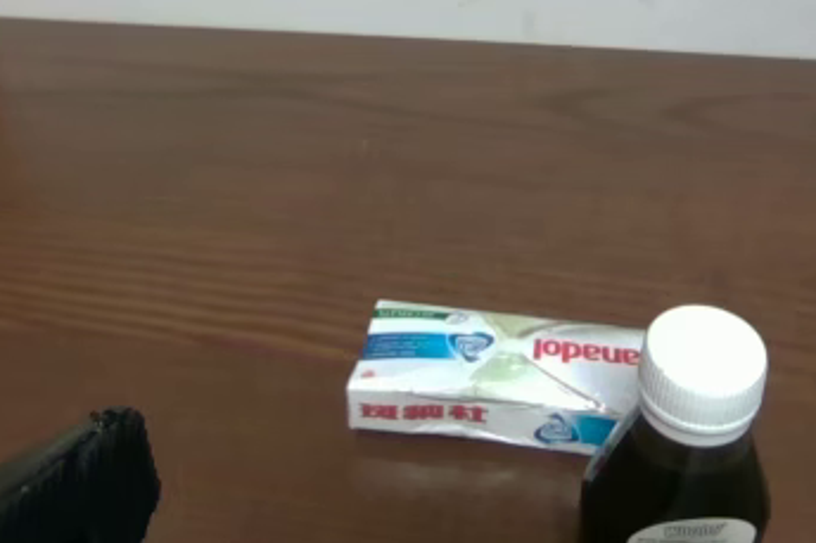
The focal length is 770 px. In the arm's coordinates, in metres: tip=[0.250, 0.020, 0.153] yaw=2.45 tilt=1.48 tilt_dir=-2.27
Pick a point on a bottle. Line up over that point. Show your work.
Bottle: pixel (672, 489)
Going straight down, the gripper lands: below the image
Gap right in the image ≈ 0.046 m
Gap up in the image ≈ 0.057 m
Image right, in the arm's axes = (cos(yaw), sin(yaw)) = (cos(2.45), sin(2.45)) = (-0.770, 0.638)
Image up, in the arm's axes = (-sin(yaw), cos(yaw)) = (-0.638, -0.770)
Move = gap right · image right + gap up · image up = 0.046 · (-0.770, 0.638) + 0.057 · (-0.638, -0.770) = (-0.072, -0.015) m
New position = tip + move = (0.250, 0.020) + (-0.072, -0.015) = (0.178, 0.005) m
Distance to move = √((-0.072)² + (-0.015)²) = 0.074 m
Lined up to begin with (within 0.02 m)? 0.074 ≥ 0.02, so no
